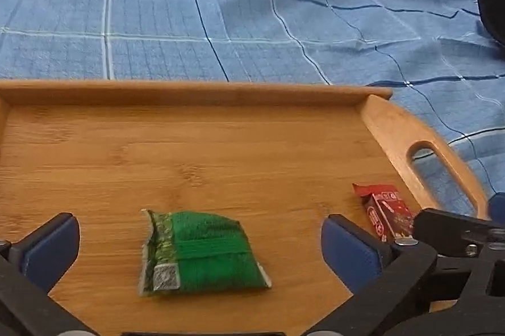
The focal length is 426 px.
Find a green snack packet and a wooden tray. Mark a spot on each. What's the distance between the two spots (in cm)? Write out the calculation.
Green snack packet: at (202, 252), depth: about 20.7 cm
Wooden tray: at (182, 121), depth: about 31.5 cm
Offset across the image: about 6.6 cm
Depth offset = 31.5 - 20.7 = 10.8 cm
Straight-line distance = sqrt(offset across the image^2 + depth offset^2) = sqrt(6.6^2 + 10.8^2) = 12.7 cm
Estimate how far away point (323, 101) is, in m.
0.359
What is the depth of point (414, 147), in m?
0.311
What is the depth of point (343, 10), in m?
0.579
